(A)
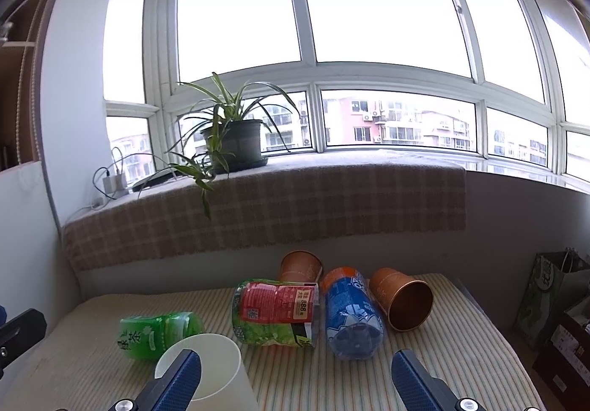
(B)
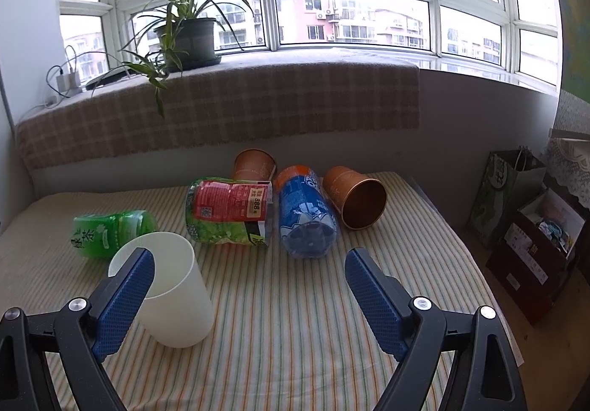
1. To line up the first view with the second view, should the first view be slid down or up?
Up
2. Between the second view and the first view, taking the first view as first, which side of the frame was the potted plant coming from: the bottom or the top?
The bottom
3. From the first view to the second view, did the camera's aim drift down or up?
Down
